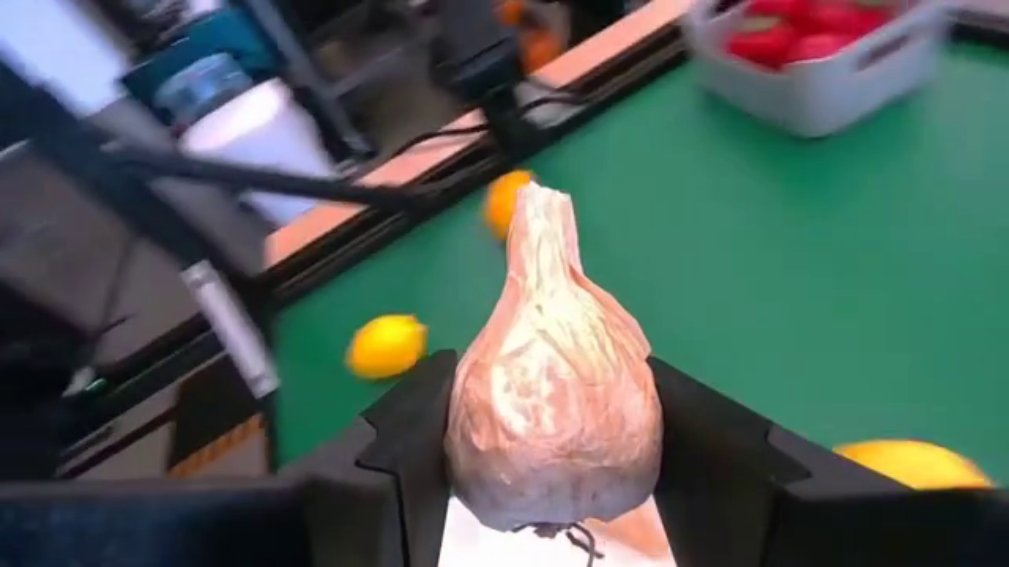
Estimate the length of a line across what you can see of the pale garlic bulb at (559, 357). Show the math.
True span: about 3.5 cm
Edge pixels: (462, 357), (647, 357)
Apparent span = 647 - 462 = 185 px
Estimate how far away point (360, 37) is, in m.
2.974
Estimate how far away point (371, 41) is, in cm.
285.0
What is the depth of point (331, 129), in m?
2.621
